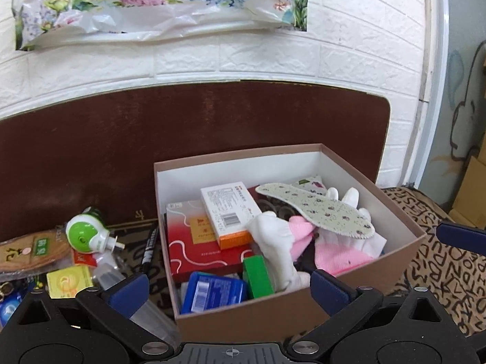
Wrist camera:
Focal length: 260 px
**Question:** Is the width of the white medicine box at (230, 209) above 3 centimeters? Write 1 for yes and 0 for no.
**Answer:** 1

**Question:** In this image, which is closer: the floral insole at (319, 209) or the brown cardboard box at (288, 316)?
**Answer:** brown cardboard box

